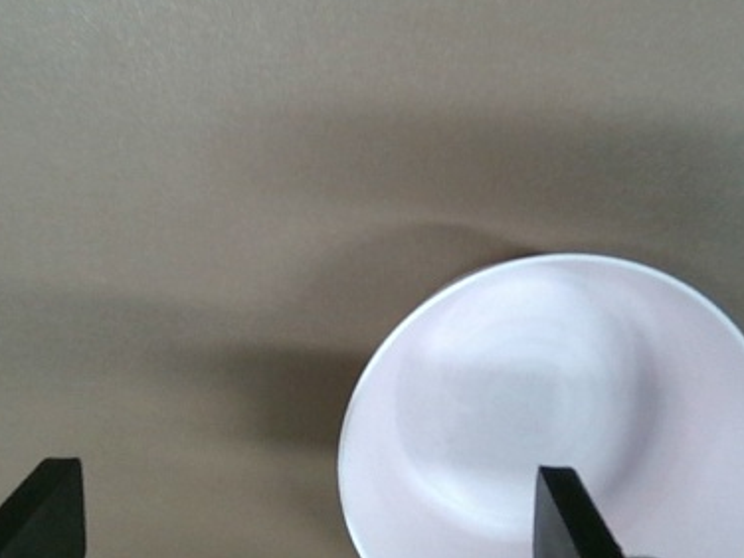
Lining my fingers up with the white bowl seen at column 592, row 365 takes a sideways move of 8.5 cm to the right.
The up/down offset of the white bowl from the tool axis, in the gripper's own frame, is 0.9 cm up.
For the fingertips to be even with the white bowl, the arm must advance 8.2 cm.
